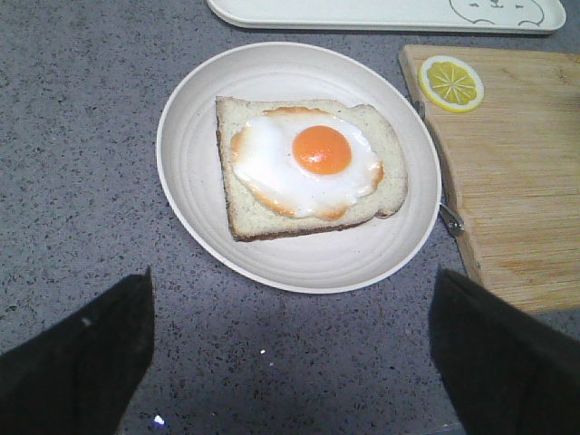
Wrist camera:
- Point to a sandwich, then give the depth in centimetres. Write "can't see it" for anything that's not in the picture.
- (308,163), 30.2 cm
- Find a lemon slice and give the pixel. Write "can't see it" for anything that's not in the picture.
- (452,83)
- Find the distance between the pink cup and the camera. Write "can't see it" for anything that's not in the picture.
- can't see it
